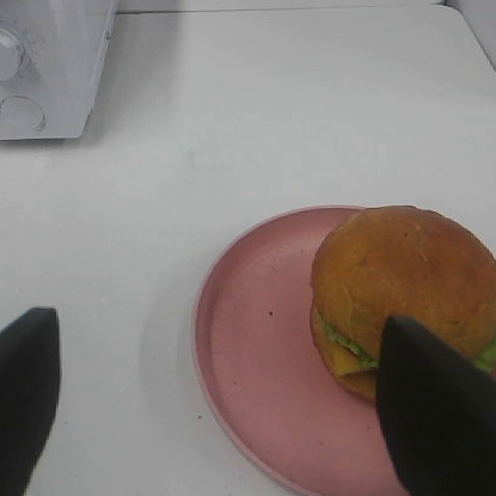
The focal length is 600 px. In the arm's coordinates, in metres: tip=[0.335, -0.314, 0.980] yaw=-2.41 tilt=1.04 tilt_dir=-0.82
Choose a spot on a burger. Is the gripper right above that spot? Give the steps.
Burger: at (404, 279)
Spot straight below the gripper: below the picture
Offset right in the picture ≈ 0.078 m
Offset up in the picture ≈ 0.084 m
Picture right, in the arm's axes = (cos(yaw), sin(yaw)) = (cos(-2.41), sin(-2.41)) = (-0.744, -0.668)
Picture up, in the arm's axes = (-sin(yaw), cos(yaw)) = (0.668, -0.744)
Move = offset right × picture right + offset up × picture up = 0.078 × (-0.744, -0.668) + 0.084 × (0.668, -0.744) = (-0.002, -0.115) m
Target = tip + move = (0.335, -0.314) + (-0.002, -0.115) = (0.333, -0.429) m
Length of the move = √((-0.002)² + (-0.115)²) = 0.115 m
Lined up (within 0.02 m)? 0.115 ≥ 0.02, so no
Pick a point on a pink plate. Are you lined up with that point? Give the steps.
Pink plate: at (250, 328)
Spot straight below the gripper: below the picture
Offset right in the picture ≈ 0.016 m
Offset up in the picture ≈ 0.125 m
Picture right, in the arm's axes = (cos(yaw), sin(yaw)) = (cos(-2.41), sin(-2.41)) = (-0.744, -0.668)
Picture up, in the arm's axes = (-sin(yaw), cos(yaw)) = (0.668, -0.744)
Move = offset right × picture right + offset up × picture up = 0.016 × (-0.744, -0.668) + 0.125 × (0.668, -0.744) = (0.072, -0.104) m
Target = tip + move = (0.335, -0.314) + (0.072, -0.104) = (0.407, -0.418) m
Length of the move = √(0.072² + (-0.104)²) = 0.126 m
Lined up (within 0.02 m)? 0.126 ≥ 0.02, so no
